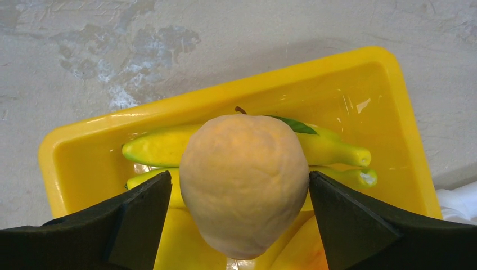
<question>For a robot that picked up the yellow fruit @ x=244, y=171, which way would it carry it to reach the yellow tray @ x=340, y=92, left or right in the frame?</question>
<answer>Right.</answer>
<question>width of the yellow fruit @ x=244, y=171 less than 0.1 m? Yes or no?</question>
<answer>Yes.</answer>
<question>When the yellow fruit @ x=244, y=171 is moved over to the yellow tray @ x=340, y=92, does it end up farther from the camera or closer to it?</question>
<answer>Farther.</answer>
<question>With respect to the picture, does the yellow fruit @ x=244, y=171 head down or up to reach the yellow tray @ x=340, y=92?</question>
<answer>Up.</answer>
